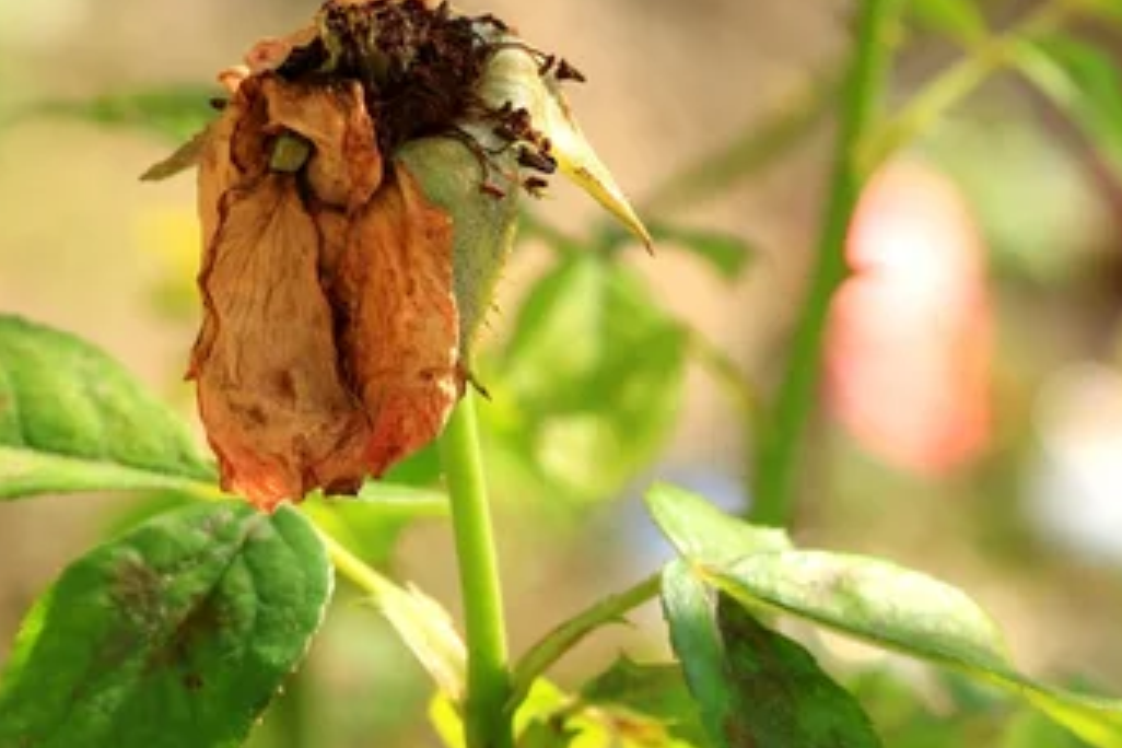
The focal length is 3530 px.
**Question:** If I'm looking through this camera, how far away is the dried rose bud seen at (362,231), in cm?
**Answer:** Somewhere near 32.6 cm.

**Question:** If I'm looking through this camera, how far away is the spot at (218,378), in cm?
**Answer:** Somewhere near 32.9 cm.

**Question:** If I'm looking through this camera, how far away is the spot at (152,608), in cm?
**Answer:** Somewhere near 35.4 cm.

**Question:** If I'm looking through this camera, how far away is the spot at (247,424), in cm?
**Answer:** Somewhere near 32.9 cm.

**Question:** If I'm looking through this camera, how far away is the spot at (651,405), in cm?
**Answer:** Somewhere near 51.4 cm.

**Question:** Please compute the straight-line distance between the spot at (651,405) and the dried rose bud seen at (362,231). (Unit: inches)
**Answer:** approx 7.5 in

